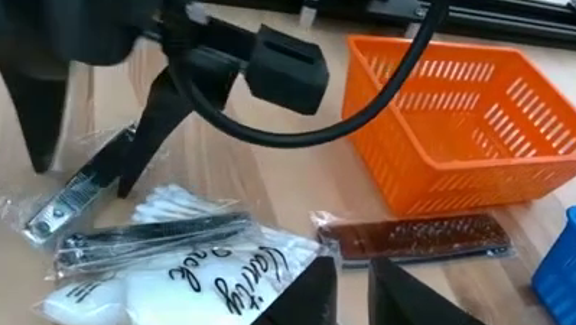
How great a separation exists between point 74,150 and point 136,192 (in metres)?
0.041

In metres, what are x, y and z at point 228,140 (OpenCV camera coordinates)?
(-0.035, -0.012, 0.283)

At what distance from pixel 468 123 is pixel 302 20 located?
158 millimetres

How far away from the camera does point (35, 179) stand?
23.0cm

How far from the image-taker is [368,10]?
0.408 metres

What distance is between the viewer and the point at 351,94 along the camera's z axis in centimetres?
29.7

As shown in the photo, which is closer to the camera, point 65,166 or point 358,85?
point 65,166

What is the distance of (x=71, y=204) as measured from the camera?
8.71 inches

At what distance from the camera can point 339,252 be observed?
0.246 meters

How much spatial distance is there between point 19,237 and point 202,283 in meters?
0.086

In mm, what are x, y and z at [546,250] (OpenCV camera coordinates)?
(164, 56, 289)

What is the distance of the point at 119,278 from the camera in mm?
193

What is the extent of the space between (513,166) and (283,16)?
0.232 meters

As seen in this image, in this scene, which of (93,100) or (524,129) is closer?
(93,100)

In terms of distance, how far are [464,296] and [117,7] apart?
0.213 meters

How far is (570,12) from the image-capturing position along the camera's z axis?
569mm

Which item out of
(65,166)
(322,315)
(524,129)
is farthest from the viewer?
(524,129)

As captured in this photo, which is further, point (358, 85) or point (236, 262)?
point (358, 85)

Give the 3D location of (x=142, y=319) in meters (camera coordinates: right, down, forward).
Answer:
(-0.055, 0.060, 0.177)

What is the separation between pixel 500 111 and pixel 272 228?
0.210 m

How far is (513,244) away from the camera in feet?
0.932

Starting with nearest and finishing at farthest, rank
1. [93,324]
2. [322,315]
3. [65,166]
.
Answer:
[322,315] < [93,324] < [65,166]

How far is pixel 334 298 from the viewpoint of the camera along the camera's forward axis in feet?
0.273
